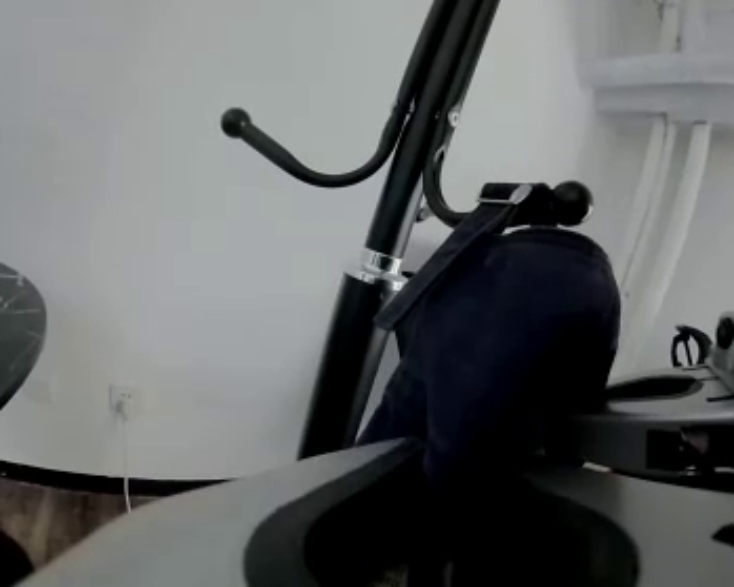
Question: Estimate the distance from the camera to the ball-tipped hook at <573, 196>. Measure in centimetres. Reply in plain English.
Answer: Approximately 11.8 centimetres.

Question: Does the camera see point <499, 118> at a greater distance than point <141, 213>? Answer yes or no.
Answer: Yes

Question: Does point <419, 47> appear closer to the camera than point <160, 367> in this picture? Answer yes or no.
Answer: Yes

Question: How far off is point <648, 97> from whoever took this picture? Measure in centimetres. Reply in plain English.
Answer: 93.7 centimetres.

